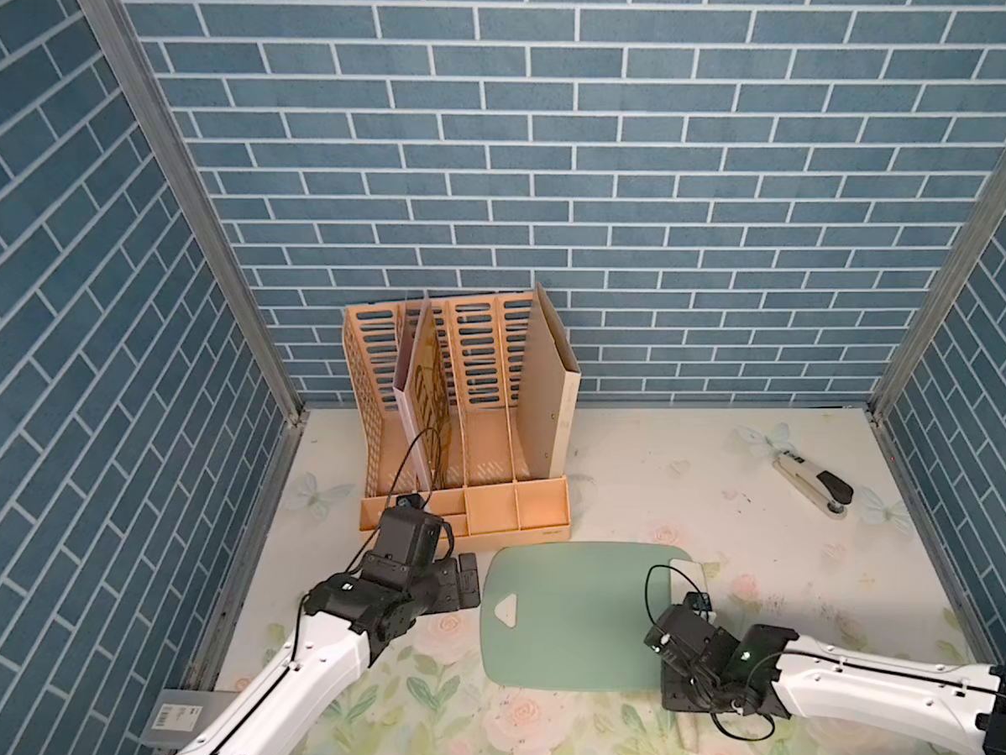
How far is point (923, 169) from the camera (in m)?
0.92
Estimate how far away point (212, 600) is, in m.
1.00
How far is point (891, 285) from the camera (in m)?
1.06
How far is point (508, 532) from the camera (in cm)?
99.8
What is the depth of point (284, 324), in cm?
112.2
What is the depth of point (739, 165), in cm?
90.3
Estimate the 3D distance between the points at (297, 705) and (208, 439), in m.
0.66
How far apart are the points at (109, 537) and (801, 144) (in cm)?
106.0
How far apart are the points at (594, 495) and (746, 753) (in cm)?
46.8
